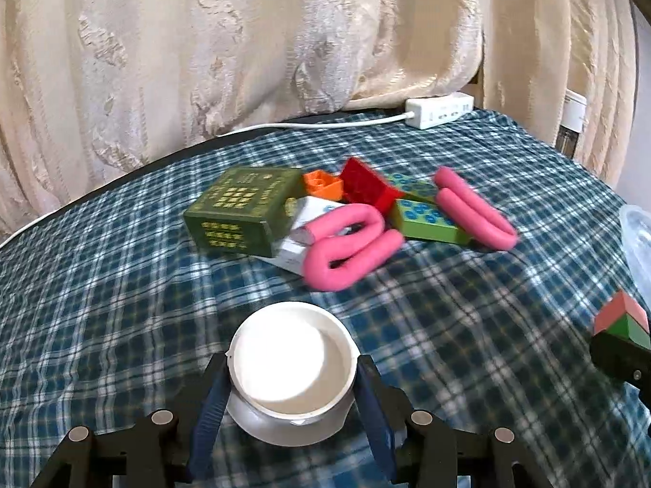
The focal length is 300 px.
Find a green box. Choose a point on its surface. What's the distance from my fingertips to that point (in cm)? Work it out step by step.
Where the fingertips would meet: pixel (289, 359), depth ≈ 13.1 cm
Green box: pixel (242, 210), depth ≈ 17.3 cm
Forward = object depth − fingertip depth = 17.3 − 13.1 = 4.2 cm
Right of the fingertips ≈ -2.9 cm
Down from the fingertips ≈ -7.8 cm
Distance = √(forward² + right² + down²) = √(4.2² + (-2.9)² + (-7.8)²) = 9.3 cm
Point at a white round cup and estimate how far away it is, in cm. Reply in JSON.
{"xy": [291, 373], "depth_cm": 11.0}
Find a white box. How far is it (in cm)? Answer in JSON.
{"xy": [293, 255], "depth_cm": 19.0}
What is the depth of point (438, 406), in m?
0.124
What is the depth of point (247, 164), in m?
0.336
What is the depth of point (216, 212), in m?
0.177
